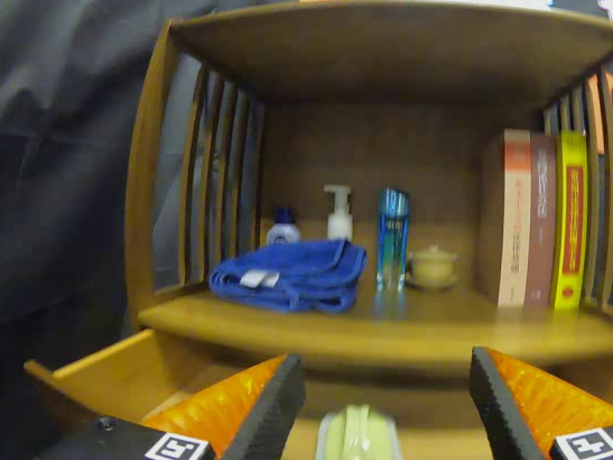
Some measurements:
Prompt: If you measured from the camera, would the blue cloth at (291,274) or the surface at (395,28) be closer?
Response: The closer one is the surface at (395,28).

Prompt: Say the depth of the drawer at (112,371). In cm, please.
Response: 32.7 cm.

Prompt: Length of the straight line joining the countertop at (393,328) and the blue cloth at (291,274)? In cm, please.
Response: Roughly 15.6 cm in a straight line.

